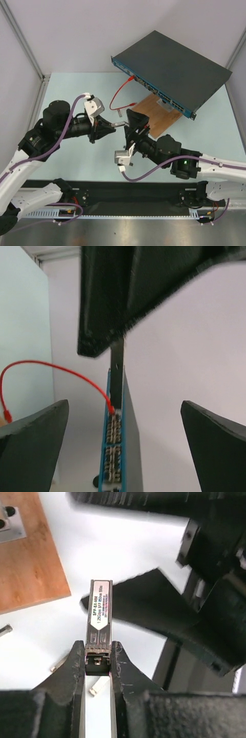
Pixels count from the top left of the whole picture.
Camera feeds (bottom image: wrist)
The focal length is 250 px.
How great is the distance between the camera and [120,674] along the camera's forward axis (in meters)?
0.095

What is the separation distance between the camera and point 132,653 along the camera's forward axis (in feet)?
1.647

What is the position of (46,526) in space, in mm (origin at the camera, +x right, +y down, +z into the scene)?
(-186, -215, 589)

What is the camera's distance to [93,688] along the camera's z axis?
1.502 feet

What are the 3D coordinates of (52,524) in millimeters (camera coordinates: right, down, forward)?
(-174, -223, 603)

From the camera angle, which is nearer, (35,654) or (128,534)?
(35,654)

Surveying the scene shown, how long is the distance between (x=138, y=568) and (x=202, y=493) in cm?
47.5

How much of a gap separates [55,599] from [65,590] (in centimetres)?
2.9

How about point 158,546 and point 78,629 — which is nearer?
point 78,629

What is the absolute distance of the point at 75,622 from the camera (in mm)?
507

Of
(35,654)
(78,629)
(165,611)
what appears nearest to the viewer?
(165,611)

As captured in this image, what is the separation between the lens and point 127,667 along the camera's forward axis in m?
0.103

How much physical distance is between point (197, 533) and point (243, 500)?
0.051m

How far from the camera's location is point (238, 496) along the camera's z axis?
11.6cm

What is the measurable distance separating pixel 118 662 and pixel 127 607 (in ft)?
0.281

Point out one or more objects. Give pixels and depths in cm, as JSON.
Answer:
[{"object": "wooden board", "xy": [5, 546], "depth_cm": 54.4}, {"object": "plug", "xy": [99, 613], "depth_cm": 13.7}]

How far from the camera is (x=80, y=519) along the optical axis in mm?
623

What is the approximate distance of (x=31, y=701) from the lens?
39 mm
